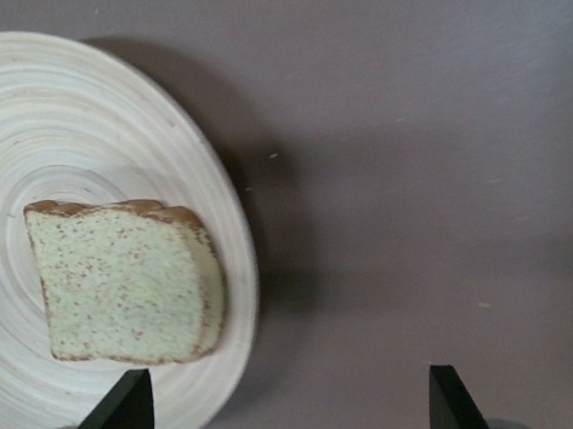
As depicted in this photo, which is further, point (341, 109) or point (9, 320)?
point (9, 320)

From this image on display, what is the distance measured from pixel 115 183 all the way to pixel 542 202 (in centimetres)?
27.5

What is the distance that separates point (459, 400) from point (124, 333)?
26.6 cm

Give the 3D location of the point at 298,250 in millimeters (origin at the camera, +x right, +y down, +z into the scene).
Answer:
(8, 24, 321)

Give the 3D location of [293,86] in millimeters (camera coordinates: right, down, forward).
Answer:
(5, -80, 294)

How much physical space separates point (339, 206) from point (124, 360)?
186mm

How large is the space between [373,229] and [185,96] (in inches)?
6.03

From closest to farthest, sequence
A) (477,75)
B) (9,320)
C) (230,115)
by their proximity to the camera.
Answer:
(477,75) < (230,115) < (9,320)

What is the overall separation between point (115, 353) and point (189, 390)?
5.9 centimetres

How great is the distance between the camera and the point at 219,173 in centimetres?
27.7

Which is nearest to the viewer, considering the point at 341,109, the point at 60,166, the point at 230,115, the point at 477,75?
the point at 477,75

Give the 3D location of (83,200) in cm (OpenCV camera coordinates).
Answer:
(-14.4, -1.0, 34.5)

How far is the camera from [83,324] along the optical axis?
0.346 metres

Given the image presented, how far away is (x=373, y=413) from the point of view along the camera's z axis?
0.334 metres

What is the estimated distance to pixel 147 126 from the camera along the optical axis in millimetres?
293

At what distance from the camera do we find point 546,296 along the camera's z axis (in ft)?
0.916

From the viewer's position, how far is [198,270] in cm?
30.2

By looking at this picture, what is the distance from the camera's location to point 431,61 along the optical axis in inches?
10.48

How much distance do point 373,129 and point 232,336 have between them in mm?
160

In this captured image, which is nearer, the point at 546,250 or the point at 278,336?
the point at 546,250

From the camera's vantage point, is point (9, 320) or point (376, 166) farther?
point (9, 320)

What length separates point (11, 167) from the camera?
348mm

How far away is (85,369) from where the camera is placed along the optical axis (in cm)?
37.7
